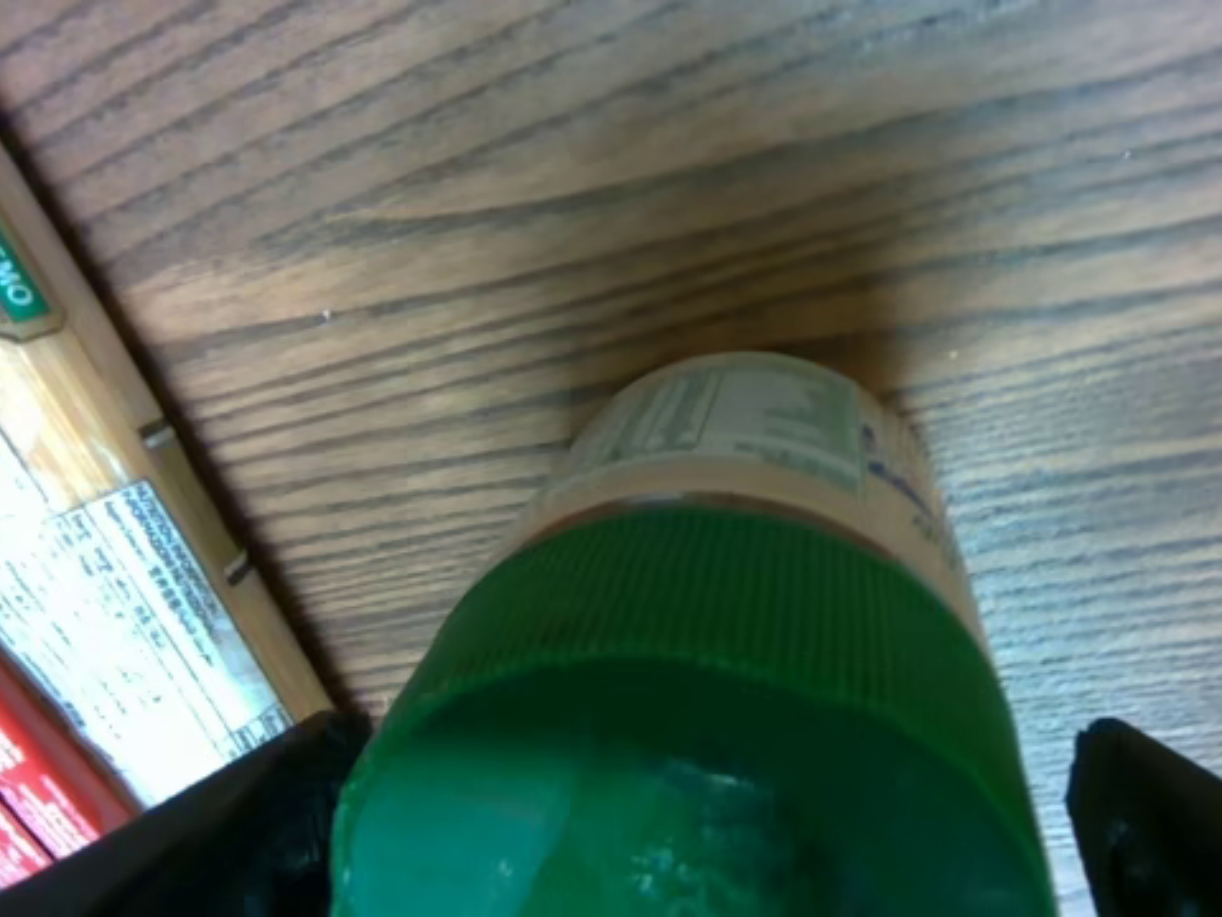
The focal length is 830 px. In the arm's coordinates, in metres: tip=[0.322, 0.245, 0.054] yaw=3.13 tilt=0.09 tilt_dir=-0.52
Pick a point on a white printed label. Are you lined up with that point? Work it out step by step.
White printed label: at (90, 597)
Spot straight below the gripper: (753, 525)
Gap right in the picture ≈ -0.108 m
Gap up in the picture ≈ -0.005 m
Picture right, in the arm's axes = (cos(yaw), sin(yaw)) = (cos(3.13), sin(3.13)) = (-1.000, 0.012)
Picture up, in the arm's axes = (-sin(yaw), cos(yaw)) = (-0.012, -1.000)
Move = gap right × picture right + gap up × picture up = -0.108 × (-1.000, 0.012) + (-0.005) × (-0.012, -1.000) = (0.108, 0.004) m
New position = tip + move = (0.322, 0.245) + (0.108, 0.004) = (0.430, 0.249) m
Distance to move = √(0.108² + 0.004²) = 0.108 m
Lined up (within 0.02 m)? 0.108 ≥ 0.02, so no
